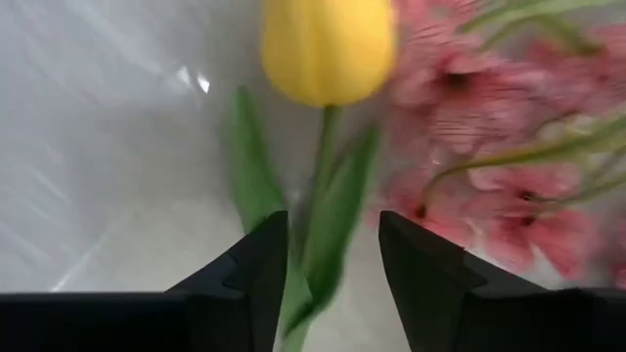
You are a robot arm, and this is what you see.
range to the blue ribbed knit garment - not in view
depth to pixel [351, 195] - 12.3 cm
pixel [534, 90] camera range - 10.5 cm
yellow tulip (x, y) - [328, 49]
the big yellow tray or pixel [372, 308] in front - big yellow tray not visible
